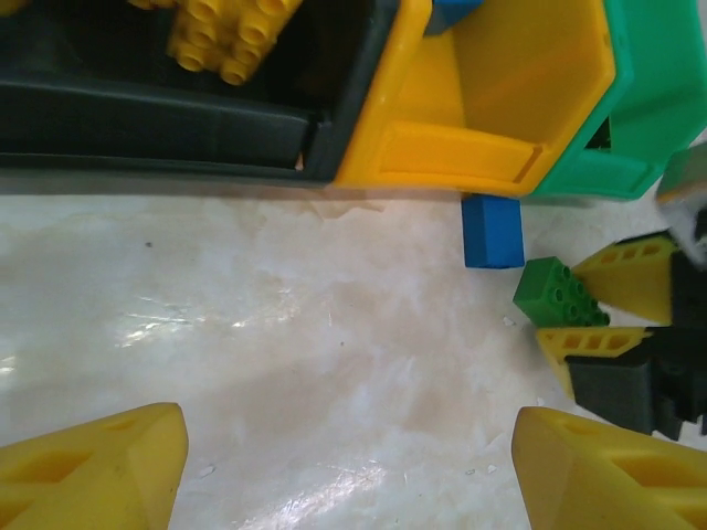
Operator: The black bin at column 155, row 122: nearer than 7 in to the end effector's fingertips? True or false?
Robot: true
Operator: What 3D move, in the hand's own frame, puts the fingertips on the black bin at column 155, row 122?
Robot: left by 2.2 in; up by 2.2 in; forward by 2.3 in
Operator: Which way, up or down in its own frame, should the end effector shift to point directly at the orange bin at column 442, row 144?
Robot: up
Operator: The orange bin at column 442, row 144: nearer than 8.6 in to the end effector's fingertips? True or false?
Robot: true
